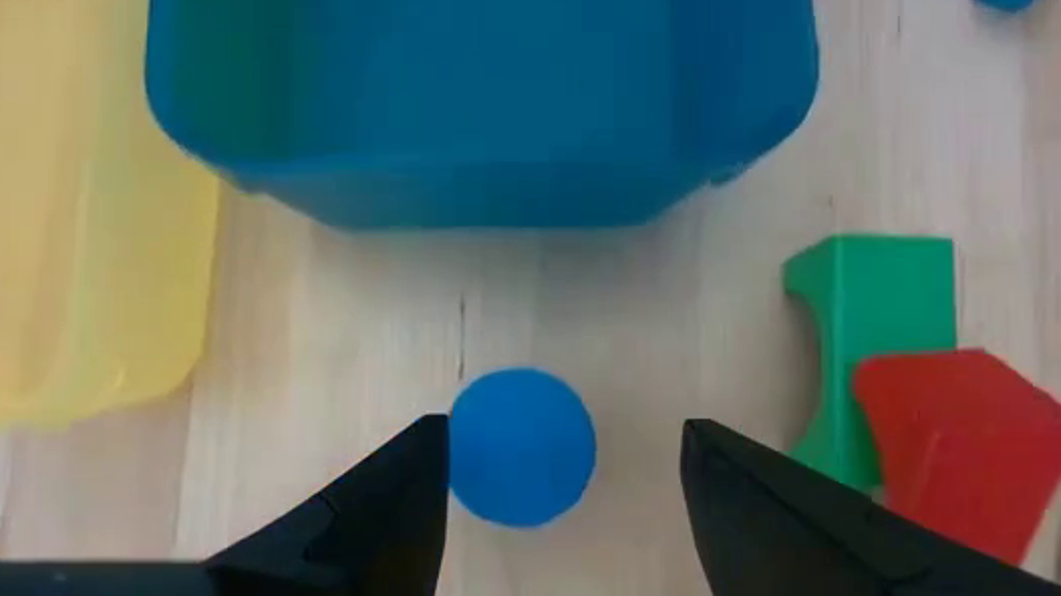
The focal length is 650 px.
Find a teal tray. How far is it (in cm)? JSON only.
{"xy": [482, 89], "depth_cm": 18.9}
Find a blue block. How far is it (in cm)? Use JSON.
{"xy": [522, 445], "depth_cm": 11.5}
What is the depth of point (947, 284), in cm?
15.2
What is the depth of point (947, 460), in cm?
12.7
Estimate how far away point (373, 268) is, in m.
0.184
